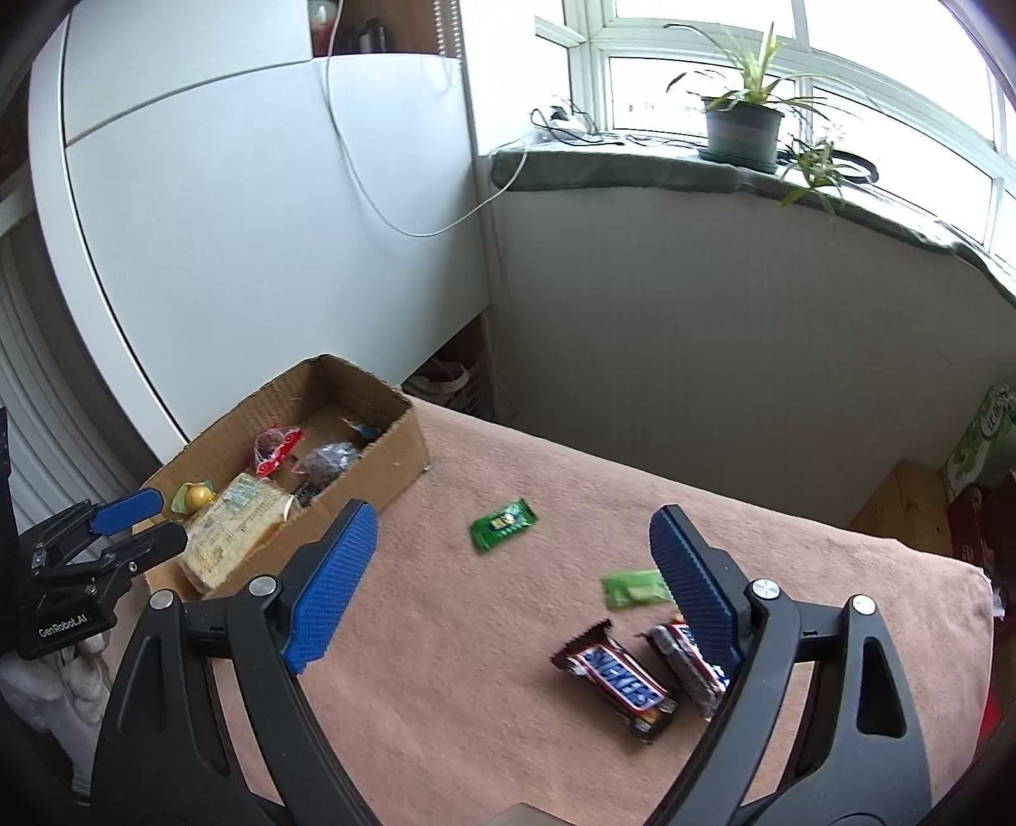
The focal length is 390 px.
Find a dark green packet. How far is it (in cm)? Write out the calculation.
Pixel: (503, 525)
Edges: (472, 541), (531, 508)
Span in pixels = sqrt((531 - 472)**2 + (541 - 508)**2) = 68 px
Actual span ~ 4.9 cm
Distance from the camera = focal length * actual span / span in pixels = 390 * 4.9 / 68 = 28.1 cm
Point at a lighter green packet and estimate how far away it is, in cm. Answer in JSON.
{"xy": [635, 588], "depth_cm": 22.0}
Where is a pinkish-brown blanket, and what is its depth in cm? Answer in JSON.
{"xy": [483, 636], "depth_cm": 21.1}
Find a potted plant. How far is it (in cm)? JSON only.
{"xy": [741, 131], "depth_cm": 41.4}
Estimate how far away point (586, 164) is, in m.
0.534
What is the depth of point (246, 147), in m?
0.277
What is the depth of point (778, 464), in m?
0.670
